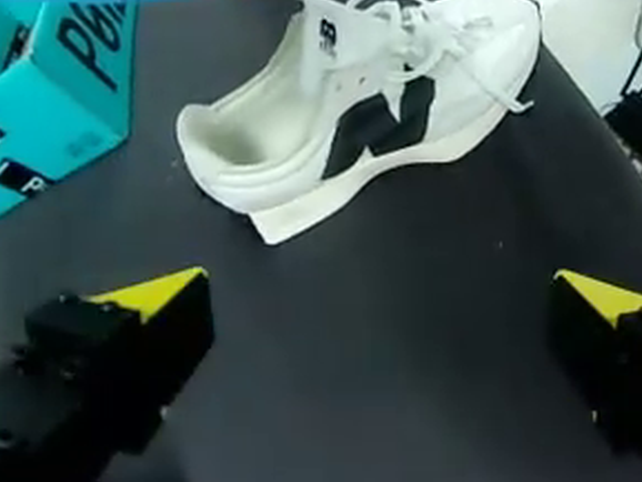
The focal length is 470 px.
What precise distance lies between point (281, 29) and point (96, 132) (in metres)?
0.227

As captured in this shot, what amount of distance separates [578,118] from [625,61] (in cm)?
87.9

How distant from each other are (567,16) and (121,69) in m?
1.243

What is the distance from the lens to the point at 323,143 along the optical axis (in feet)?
0.964

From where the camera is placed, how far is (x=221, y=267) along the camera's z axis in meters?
0.386

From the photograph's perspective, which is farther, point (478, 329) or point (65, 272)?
point (65, 272)

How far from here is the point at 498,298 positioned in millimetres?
300

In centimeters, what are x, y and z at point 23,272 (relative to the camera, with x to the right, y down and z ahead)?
(-35.3, 6.1, 48.0)

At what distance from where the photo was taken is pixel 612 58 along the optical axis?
93.2 centimetres

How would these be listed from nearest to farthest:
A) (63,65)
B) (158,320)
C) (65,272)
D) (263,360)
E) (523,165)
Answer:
(158,320) → (523,165) → (263,360) → (63,65) → (65,272)

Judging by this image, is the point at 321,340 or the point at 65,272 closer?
the point at 321,340

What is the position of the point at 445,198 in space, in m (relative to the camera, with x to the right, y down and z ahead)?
(0.090, -0.029, 0.334)

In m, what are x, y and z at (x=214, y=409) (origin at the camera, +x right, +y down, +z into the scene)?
(-0.085, 0.137, 0.350)

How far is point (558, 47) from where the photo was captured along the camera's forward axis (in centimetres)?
111.1

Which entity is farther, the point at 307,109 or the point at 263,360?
the point at 263,360

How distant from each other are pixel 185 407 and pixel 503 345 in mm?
247

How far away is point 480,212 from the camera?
32.1cm

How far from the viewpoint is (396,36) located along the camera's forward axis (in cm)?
28.0

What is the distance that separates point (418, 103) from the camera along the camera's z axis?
0.299 meters

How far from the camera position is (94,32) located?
0.453 metres

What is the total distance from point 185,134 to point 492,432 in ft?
0.898

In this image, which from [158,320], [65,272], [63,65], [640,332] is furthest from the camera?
[65,272]

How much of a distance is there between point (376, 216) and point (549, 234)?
127 mm
